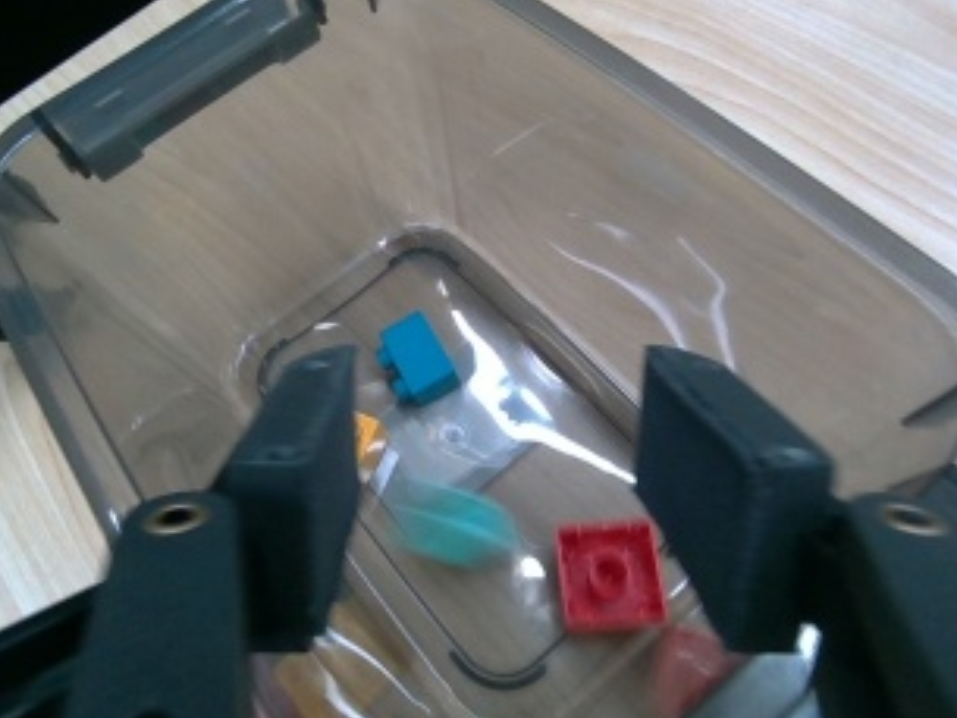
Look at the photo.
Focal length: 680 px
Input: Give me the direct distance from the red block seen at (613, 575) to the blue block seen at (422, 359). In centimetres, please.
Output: Estimated: 10.6 centimetres.
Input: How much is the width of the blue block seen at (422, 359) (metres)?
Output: About 0.025 metres across.
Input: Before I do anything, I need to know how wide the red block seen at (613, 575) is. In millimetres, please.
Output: Looks like 33 millimetres.
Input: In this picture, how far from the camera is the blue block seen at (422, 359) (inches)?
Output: I'd estimate 10.6 inches.
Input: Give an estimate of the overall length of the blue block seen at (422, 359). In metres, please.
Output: Around 0.037 metres long.
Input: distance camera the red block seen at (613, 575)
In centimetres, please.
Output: That's 22.4 centimetres.
